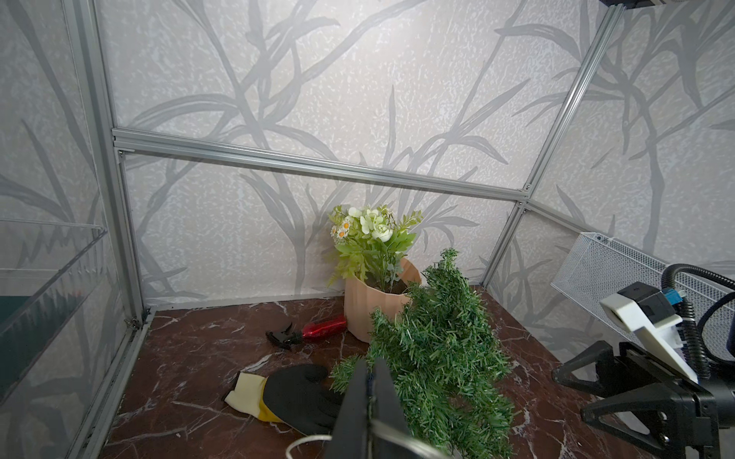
What's the depth to the spot at x=104, y=35?
Answer: 0.427 m
Estimate, in the real 3D scene, the distance from the spot at x=93, y=317 to the spot at x=658, y=96.
Answer: 1.406 m
Out of the spot at x=544, y=51 and the spot at x=376, y=65, which one is the farther away?
Answer: the spot at x=544, y=51
need distance the spot at x=195, y=275 to the spot at x=544, y=51
Answer: 1.146 m
